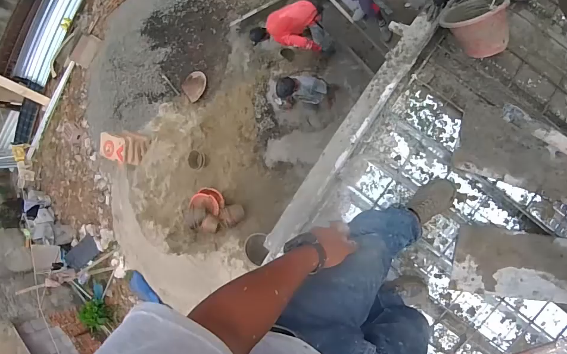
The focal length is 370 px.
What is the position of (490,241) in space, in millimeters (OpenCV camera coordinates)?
(684, 214, 1066)

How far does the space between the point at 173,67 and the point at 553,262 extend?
567.6 centimetres

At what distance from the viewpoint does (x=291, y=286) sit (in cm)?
50.2

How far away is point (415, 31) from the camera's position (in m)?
1.51

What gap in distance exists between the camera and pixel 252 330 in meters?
0.41

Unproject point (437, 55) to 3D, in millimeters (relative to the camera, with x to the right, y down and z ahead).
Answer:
(537, -449, 1185)

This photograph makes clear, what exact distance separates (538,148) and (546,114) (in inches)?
5.75

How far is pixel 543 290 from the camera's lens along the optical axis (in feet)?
3.23

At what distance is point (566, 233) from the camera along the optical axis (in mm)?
970

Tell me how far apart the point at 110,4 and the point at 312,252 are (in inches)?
276.93

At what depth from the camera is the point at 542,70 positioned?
1.01 meters

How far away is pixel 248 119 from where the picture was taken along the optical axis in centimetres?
481.9

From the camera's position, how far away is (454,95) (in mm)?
1137

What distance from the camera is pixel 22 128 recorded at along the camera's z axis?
22.256 ft

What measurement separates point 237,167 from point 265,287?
14.596ft

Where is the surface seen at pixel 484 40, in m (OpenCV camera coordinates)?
(0.585, -0.426, 0.927)
